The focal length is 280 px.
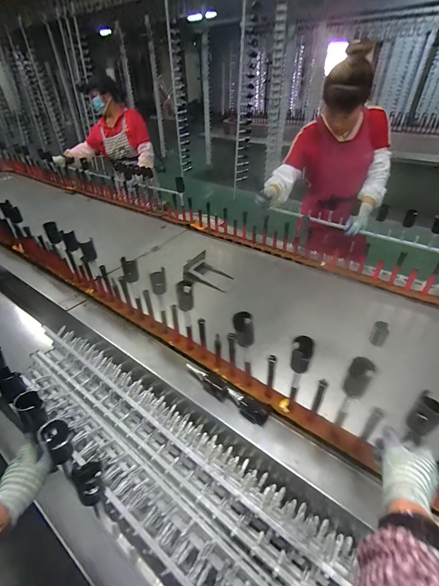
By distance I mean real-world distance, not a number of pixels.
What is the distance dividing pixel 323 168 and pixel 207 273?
85.1 cm

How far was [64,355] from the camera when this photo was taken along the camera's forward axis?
2.945 feet

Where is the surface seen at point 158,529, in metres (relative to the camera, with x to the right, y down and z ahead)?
(-0.127, 0.490, 0.571)

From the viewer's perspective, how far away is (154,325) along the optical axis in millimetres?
846

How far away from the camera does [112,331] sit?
3.015 feet

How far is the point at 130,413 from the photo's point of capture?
0.738 m

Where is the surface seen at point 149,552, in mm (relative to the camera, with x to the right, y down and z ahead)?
(-137, 509, 541)

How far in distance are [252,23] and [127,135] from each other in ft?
4.166

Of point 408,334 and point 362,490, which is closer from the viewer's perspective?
point 362,490

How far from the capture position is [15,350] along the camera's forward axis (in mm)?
1180

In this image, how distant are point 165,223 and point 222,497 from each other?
3.973 feet

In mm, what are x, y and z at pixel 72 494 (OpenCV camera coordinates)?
(-349, 478, 653)

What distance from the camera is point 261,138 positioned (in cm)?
237.0

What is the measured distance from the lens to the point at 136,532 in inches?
22.20

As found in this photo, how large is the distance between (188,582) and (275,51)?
2.609m

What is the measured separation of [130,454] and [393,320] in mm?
902

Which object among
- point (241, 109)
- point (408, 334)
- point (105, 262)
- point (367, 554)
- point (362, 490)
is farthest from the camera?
point (241, 109)

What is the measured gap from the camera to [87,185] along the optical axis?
195.7 centimetres

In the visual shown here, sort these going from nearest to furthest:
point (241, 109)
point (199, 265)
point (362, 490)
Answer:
1. point (362, 490)
2. point (199, 265)
3. point (241, 109)

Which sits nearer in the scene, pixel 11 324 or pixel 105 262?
pixel 11 324

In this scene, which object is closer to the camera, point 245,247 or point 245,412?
point 245,412

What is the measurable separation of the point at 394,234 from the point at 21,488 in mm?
1465

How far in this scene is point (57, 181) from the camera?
2.002m
